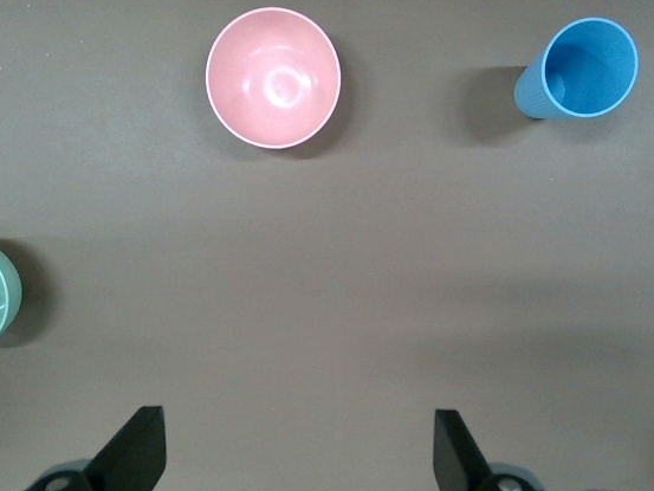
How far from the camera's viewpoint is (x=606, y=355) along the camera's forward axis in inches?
20.90

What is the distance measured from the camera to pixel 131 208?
0.536 metres

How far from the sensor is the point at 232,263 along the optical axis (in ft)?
1.765

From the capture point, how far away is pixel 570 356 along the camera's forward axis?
0.533 metres

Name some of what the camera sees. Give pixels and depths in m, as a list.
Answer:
- pink bowl (273,78): 0.495 m

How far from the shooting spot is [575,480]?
55.2 centimetres

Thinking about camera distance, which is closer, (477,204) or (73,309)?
(477,204)

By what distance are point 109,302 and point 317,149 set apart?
0.309 m

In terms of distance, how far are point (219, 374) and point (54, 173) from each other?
30.5 cm

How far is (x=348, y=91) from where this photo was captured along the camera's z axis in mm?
508

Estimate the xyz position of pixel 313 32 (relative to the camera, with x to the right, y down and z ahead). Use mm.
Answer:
(-13, -212, 457)

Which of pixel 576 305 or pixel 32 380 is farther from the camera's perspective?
pixel 32 380

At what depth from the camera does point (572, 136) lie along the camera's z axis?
50.3cm

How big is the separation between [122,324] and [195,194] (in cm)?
18.4

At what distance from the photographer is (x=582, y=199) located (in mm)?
510

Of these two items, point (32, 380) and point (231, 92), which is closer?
point (231, 92)

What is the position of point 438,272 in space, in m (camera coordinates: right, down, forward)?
(0.129, 0.032, 0.528)

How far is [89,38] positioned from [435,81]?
1.276 ft
